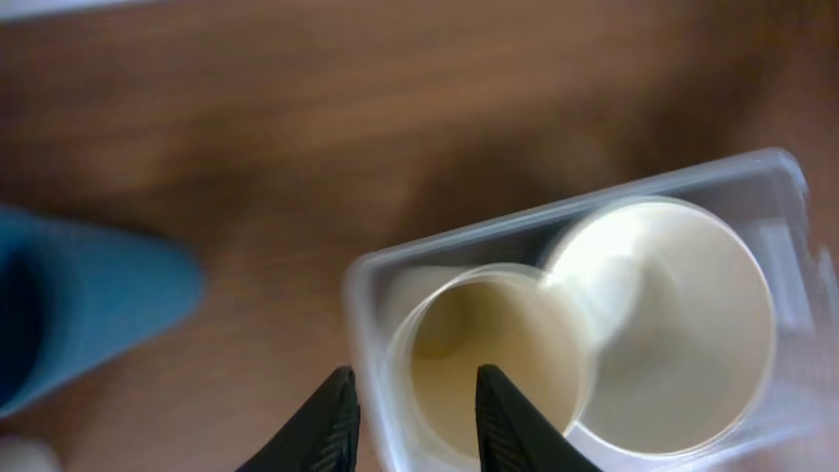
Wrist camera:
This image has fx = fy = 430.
Query: Tell me how far the end effector's fingertips are from the blue cup at (x=100, y=286).
Result: 7.8 inches
Query: Can you see if the container at (x=747, y=188) is left of the fingertips? Reply YES or NO.
Result: NO
Query: depth from camera for the container at (x=747, y=188)
Result: 12.1 inches
